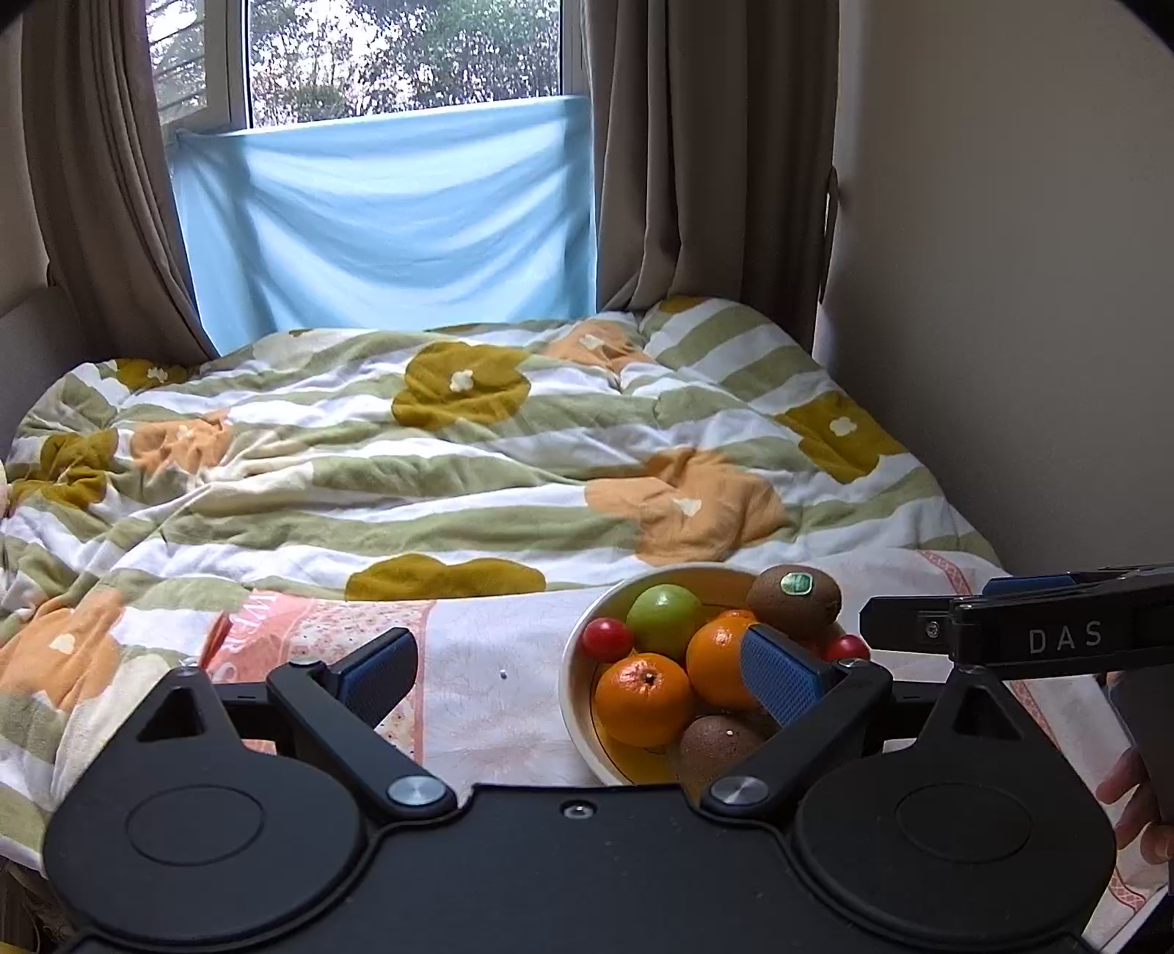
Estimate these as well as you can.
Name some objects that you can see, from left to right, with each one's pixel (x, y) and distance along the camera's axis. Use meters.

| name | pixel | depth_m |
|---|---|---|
| floral striped blanket | [147, 503] | 0.768 |
| light blue cloth | [417, 221] | 1.277 |
| red cherry tomato | [603, 639] | 0.335 |
| orange fruit | [646, 700] | 0.296 |
| green lime | [663, 619] | 0.337 |
| brown kiwi | [709, 745] | 0.274 |
| orange fruit | [713, 663] | 0.297 |
| brown curtain | [714, 119] | 0.971 |
| round bowl | [718, 587] | 0.396 |
| brown kiwi | [802, 602] | 0.331 |

